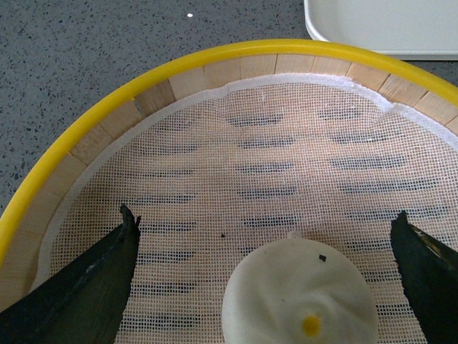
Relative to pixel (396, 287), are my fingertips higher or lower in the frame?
higher
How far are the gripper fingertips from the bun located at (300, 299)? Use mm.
25
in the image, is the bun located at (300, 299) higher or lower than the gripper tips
lower
